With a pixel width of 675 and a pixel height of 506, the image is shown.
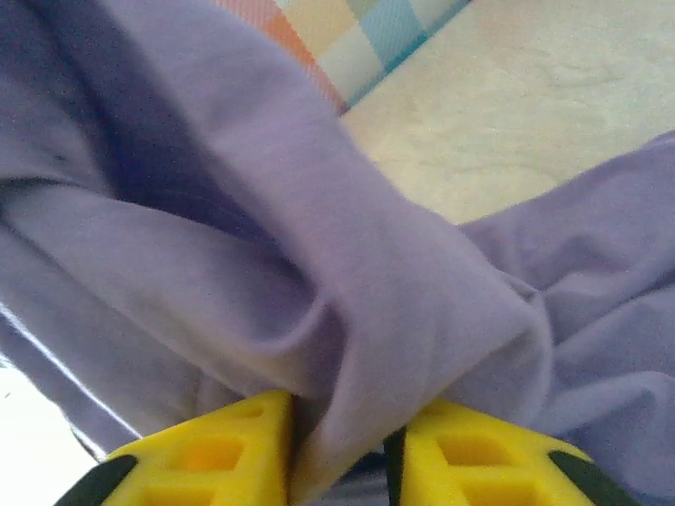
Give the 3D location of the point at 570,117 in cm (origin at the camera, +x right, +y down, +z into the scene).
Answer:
(22.2, -12.8, 38.4)

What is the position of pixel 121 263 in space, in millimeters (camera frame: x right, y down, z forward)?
(-44, 2, 86)

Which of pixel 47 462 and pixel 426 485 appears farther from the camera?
pixel 47 462

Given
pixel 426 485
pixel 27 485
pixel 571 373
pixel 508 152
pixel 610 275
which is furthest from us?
pixel 27 485

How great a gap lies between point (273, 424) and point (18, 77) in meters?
0.099

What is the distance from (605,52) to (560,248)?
0.264 meters

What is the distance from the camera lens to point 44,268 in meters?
0.091

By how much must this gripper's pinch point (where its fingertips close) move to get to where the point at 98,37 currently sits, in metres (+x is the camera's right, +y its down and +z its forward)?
(-0.056, -0.086, 0.003)

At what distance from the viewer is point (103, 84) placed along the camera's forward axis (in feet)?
0.337

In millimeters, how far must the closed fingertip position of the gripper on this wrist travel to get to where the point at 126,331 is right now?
52

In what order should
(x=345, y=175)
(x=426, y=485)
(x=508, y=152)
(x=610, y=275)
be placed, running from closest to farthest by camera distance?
(x=426, y=485)
(x=345, y=175)
(x=610, y=275)
(x=508, y=152)

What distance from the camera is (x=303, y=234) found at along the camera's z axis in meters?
0.078

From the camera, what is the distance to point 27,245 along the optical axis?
9.1 cm

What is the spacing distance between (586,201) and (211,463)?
0.982ft

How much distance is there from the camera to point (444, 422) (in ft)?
0.241

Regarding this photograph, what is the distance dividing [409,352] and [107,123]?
0.315ft

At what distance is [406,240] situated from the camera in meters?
0.079

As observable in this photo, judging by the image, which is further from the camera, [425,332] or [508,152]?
[508,152]

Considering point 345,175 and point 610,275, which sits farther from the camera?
point 610,275

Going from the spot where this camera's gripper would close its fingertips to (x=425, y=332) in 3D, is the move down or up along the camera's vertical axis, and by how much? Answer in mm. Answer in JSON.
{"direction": "up", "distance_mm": 21}

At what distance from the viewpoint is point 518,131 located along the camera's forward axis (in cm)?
41.2

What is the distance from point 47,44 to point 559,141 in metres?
0.393

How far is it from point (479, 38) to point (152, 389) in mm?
602

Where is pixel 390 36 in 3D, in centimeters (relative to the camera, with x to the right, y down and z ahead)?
(9.4, -35.4, 66.9)

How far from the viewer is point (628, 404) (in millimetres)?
180

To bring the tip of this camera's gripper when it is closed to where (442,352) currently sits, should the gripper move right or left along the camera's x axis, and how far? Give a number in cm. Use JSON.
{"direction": "right", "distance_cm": 1.9}

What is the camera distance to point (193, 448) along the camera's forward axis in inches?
2.79
